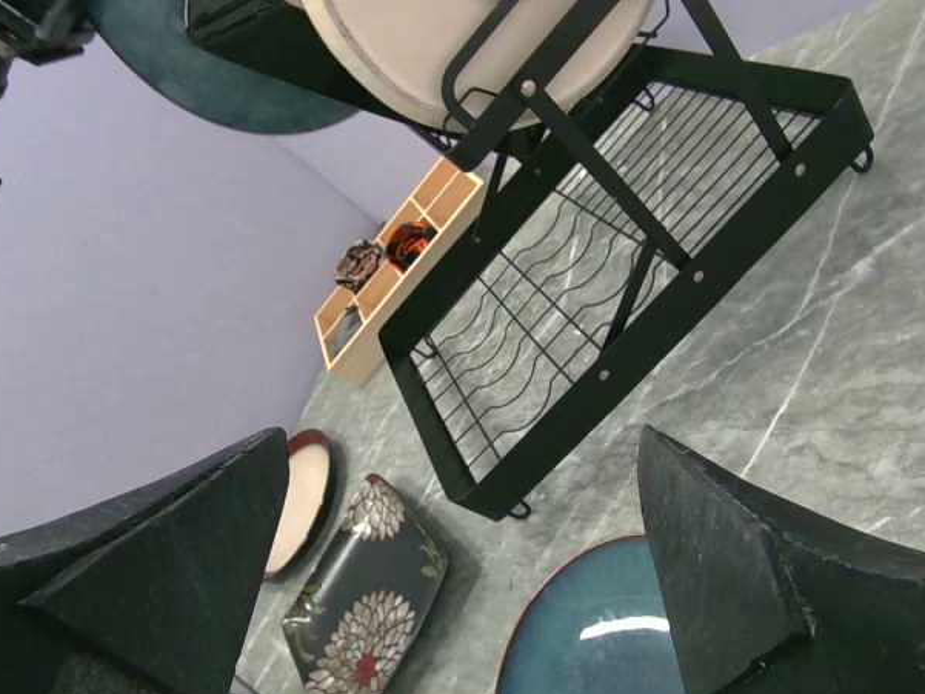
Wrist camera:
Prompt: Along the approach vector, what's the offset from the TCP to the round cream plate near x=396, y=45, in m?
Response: Approximately 0.23 metres

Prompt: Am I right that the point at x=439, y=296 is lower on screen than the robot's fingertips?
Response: No

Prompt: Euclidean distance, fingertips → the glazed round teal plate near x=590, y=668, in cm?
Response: Approximately 30 centimetres

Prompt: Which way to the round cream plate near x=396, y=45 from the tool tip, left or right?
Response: Left

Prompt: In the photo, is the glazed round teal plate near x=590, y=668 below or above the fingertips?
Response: Below

